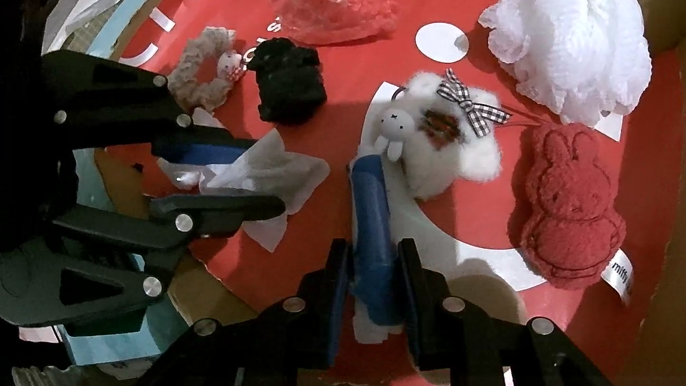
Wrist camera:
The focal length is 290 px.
**Please tell me the depth of the white plush toy at x=397, y=124 as seen from the camera. Use meters. Round it.**
0.12 meters

**Quick question, how long is the white plush toy at x=397, y=124 (meters)? Round it.**
0.02 meters

